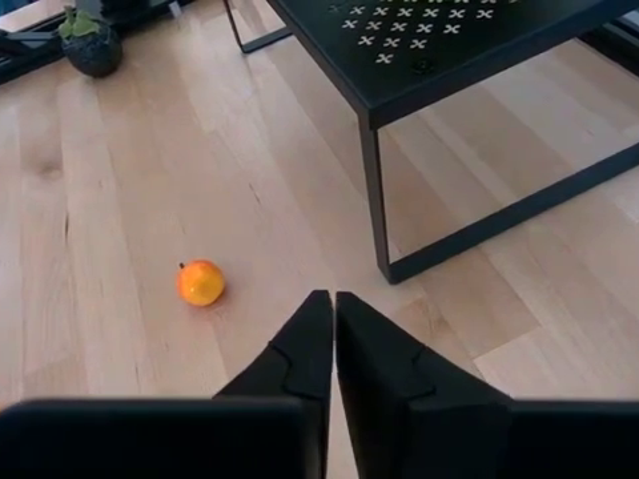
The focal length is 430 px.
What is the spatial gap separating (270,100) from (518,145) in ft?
0.728

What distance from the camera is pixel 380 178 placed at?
205 mm

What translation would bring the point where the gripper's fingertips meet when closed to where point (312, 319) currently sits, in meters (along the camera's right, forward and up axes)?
(-0.006, -0.023, 0.002)

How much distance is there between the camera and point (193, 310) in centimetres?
30.6

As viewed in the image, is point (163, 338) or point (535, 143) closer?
point (163, 338)

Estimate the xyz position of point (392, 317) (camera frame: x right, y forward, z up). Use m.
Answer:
(0.046, 0.282, -0.050)

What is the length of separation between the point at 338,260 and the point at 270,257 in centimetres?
5.1

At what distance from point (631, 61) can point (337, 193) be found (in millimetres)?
260

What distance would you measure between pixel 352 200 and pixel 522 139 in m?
0.140

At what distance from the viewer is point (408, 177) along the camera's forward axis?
33.9cm

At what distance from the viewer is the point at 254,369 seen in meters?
0.066

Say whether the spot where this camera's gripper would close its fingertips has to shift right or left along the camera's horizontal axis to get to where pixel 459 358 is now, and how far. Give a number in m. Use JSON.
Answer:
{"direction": "right", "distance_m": 0.079}

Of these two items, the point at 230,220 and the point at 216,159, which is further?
the point at 216,159

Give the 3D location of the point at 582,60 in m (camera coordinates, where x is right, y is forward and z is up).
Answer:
(0.221, 0.375, 0.151)

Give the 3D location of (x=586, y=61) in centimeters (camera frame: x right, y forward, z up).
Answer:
(22.4, 37.3, 14.9)

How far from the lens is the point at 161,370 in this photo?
0.937ft

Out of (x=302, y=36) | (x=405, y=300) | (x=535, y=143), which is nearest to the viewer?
(x=302, y=36)

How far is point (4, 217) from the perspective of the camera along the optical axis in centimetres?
38.9

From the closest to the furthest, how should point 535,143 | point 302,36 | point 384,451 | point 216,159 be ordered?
point 384,451 → point 302,36 → point 535,143 → point 216,159

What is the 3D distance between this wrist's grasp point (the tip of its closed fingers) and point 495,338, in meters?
0.190

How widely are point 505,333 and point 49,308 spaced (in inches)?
12.95

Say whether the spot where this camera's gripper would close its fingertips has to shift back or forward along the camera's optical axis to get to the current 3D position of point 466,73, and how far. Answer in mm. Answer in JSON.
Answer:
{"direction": "forward", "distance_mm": 64}

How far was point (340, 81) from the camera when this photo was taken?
0.606ft

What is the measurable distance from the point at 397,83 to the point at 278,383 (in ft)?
0.466

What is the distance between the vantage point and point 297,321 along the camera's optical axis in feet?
0.280

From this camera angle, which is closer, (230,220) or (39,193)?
(230,220)

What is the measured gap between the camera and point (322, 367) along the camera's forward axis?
68 mm
